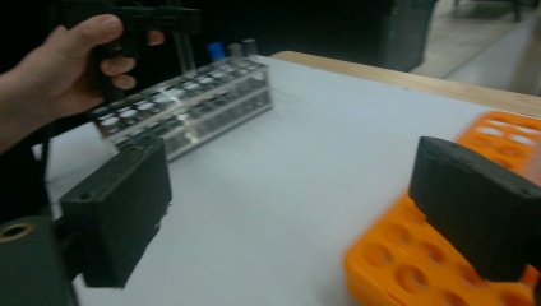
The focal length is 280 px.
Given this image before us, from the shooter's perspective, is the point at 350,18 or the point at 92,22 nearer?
the point at 92,22

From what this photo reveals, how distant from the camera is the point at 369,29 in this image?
1.411 meters

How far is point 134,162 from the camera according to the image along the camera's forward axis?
0.076 m

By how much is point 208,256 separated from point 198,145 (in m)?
0.189

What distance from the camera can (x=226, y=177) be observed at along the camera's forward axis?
13.28 inches

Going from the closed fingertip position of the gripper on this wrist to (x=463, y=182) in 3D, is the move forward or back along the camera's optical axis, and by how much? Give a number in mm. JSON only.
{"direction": "back", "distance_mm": 36}

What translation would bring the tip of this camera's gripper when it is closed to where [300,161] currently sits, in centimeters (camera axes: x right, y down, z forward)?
(2.8, 0.4, 22.8)

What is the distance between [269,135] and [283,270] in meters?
0.206

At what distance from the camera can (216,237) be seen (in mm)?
269

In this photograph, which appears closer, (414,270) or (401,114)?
(414,270)

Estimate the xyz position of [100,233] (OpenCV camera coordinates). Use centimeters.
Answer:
(-3.9, 1.8, 6.3)

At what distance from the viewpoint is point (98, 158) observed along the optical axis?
16.37 inches

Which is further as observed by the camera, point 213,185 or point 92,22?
point 213,185

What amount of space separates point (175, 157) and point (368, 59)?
140.3 cm

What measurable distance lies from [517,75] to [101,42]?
166.1cm

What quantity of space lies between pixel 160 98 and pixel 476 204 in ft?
1.230

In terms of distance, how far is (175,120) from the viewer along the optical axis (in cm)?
37.1

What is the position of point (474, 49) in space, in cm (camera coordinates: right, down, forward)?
(160.0, -81.6, 216.0)

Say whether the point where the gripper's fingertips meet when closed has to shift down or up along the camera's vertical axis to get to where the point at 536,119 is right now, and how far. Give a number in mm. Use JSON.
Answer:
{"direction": "up", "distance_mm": 38}

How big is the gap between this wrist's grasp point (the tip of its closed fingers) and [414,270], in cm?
11.5

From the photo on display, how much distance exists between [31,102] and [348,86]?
1.452ft

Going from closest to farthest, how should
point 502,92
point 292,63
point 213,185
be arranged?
1. point 213,185
2. point 502,92
3. point 292,63

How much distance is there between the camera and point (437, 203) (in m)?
0.086

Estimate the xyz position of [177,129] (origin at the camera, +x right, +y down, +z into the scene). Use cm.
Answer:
(-12.1, -3.1, 36.4)

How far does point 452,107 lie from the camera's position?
1.248 feet

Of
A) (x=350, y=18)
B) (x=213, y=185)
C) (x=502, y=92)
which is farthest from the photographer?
(x=350, y=18)

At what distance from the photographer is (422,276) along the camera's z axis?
6.42 inches
